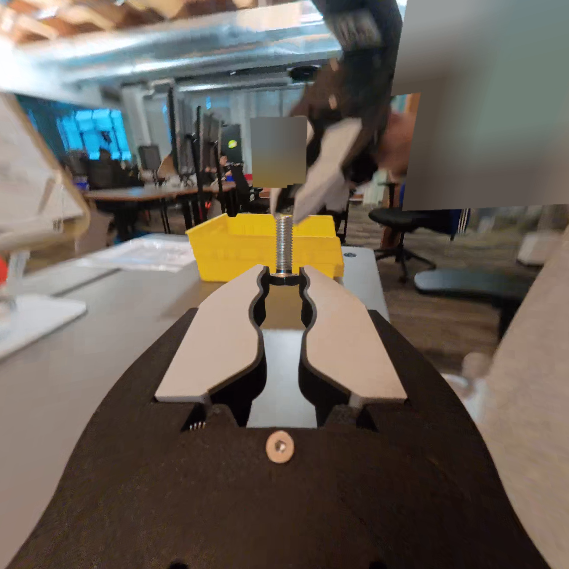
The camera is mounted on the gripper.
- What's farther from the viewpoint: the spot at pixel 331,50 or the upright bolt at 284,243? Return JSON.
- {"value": "spot at pixel 331,50"}
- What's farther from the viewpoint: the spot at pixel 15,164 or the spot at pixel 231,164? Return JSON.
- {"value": "spot at pixel 231,164"}
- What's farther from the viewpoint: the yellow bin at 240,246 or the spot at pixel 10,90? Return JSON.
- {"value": "spot at pixel 10,90"}
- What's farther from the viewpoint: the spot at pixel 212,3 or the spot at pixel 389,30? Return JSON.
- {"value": "spot at pixel 212,3"}
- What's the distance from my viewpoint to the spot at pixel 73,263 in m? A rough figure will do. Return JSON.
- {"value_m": 0.60}
